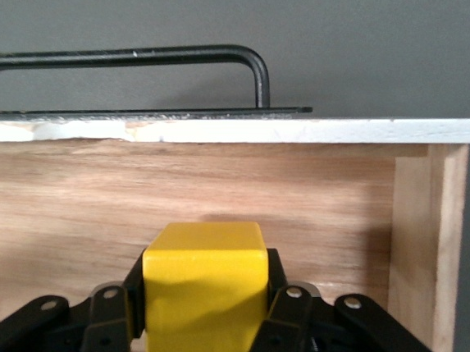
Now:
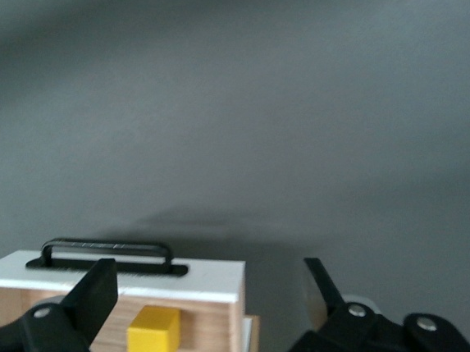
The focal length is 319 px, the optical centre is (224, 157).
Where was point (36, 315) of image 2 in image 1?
on the gripper
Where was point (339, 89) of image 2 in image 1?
out of view
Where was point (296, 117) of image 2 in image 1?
out of view
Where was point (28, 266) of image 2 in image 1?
out of view
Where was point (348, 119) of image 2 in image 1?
out of view
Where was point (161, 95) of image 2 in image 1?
out of view
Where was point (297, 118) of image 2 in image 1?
out of view
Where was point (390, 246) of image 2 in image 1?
out of view
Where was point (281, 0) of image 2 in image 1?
out of view
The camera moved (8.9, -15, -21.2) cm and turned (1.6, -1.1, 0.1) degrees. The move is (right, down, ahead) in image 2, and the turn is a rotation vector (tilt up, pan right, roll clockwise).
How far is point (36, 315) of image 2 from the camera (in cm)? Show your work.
Match in image 1: it moves with the camera, so can't triangulate
Depth by eye ≈ 10.3 cm
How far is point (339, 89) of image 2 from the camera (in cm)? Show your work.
Match in image 1: out of view, so can't triangulate
Depth by eye ≈ 45.4 cm
